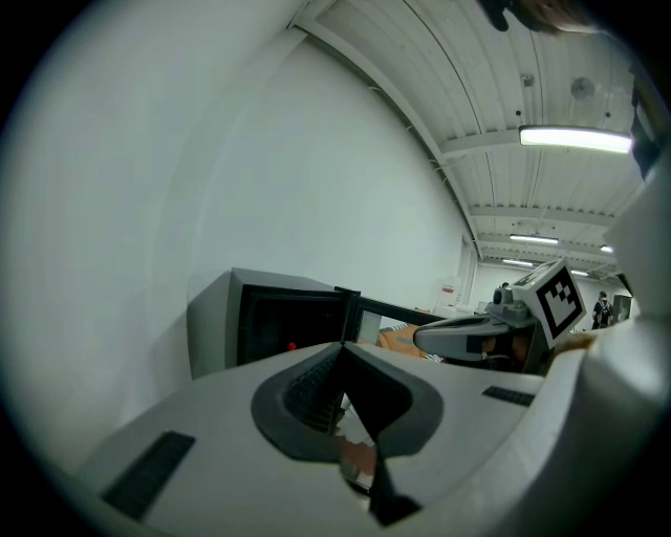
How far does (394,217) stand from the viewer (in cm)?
128.6

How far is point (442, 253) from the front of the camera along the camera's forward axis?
216.9 centimetres

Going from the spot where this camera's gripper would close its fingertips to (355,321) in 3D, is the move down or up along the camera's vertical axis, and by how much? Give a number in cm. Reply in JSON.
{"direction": "down", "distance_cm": 14.5}

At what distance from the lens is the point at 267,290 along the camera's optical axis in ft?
1.287

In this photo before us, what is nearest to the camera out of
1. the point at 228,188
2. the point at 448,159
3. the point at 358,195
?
the point at 228,188

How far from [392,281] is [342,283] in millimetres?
586

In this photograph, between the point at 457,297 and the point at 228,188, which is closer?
the point at 228,188

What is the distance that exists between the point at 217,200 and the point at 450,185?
3.118 metres

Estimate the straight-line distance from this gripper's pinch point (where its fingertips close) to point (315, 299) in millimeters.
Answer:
398

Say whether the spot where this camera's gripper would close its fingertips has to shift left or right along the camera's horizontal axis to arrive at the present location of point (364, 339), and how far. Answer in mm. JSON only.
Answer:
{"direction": "right", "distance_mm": 87}

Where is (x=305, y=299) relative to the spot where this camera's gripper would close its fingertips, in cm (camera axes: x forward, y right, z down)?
(36.3, -10.8, 4.8)

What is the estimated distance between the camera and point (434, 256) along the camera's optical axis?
194.9 cm

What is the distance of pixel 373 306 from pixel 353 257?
0.559m

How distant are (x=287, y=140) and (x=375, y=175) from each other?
2.269ft

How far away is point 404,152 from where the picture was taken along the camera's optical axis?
4.306 ft

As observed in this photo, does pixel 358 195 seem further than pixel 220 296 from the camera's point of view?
Yes

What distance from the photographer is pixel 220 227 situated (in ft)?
1.784

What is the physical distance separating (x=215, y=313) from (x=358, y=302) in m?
0.595

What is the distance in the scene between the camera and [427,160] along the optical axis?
1.654 m

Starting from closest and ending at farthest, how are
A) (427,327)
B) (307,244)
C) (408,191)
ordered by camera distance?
(427,327), (307,244), (408,191)

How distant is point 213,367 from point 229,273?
46.2 centimetres

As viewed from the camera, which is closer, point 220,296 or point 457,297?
point 220,296

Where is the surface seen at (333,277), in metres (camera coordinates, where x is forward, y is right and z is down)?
(0.958, -0.027, 0.068)

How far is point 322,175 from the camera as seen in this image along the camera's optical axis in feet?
2.691

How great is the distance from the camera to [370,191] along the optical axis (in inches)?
42.19

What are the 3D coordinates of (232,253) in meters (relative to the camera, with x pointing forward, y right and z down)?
(0.589, -0.444, -0.055)

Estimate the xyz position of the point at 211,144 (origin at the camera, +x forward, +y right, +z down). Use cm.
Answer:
(44.2, -51.8, -49.9)
